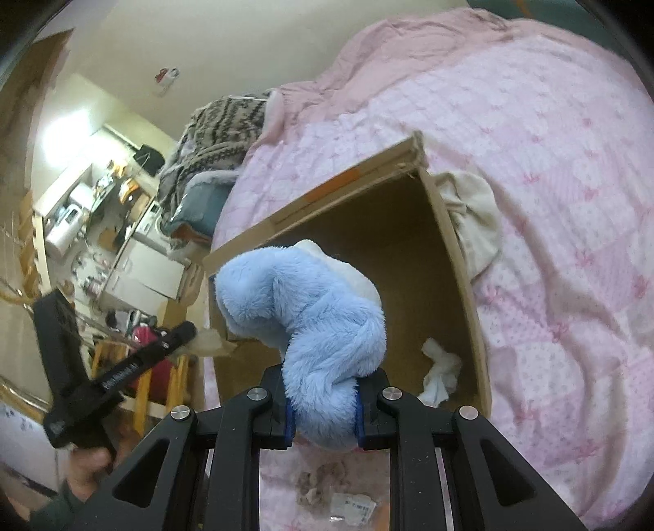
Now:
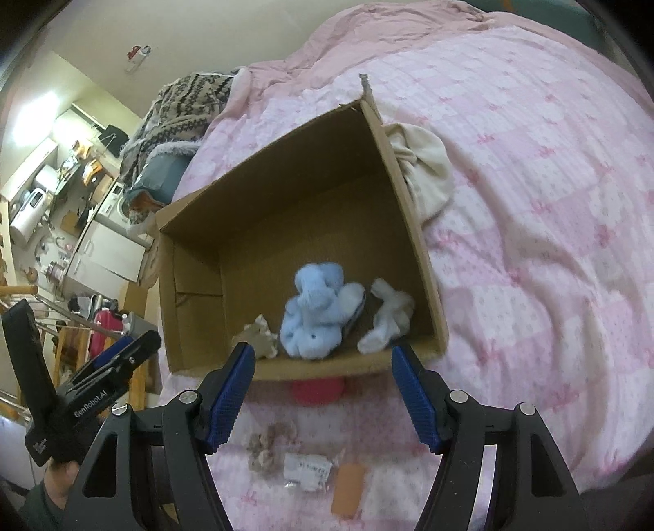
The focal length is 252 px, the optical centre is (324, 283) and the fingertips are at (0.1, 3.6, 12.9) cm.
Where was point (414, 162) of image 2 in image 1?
[464, 213]
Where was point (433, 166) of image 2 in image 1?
[483, 215]
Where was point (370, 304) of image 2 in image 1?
[421, 364]
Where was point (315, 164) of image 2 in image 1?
[369, 222]
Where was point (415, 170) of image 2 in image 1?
[465, 221]
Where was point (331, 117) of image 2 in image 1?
[388, 182]
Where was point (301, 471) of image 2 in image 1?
[346, 509]
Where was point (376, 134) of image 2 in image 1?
[432, 198]
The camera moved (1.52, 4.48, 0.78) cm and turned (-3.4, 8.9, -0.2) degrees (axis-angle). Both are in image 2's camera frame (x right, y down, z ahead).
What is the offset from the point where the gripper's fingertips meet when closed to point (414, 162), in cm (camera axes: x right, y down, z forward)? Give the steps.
Match in image 1: (464, 213)
Lens distortion: too large to triangulate
Depth: about 25.2 cm
Right of the camera: about 10.3 cm
Down from the camera: about -13.8 cm
From the fingertips = (right, down, depth) - fingertips = (10.3, -13.8, 25.2) - (0.1, 3.6, 12.9) = (10.2, -17.4, 12.3) cm
Between the fingers? no
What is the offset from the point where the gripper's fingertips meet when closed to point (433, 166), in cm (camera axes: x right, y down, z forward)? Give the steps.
Match in image 1: (483, 215)
Lens distortion: too large to triangulate
Depth: about 25.0 cm
Right of the camera: about 12.7 cm
Down from the camera: about -13.6 cm
From the fingertips = (right, down, depth) - fingertips = (12.7, -13.6, 25.0) - (0.1, 3.6, 12.9) = (12.6, -17.2, 12.1) cm
Between the fingers? no
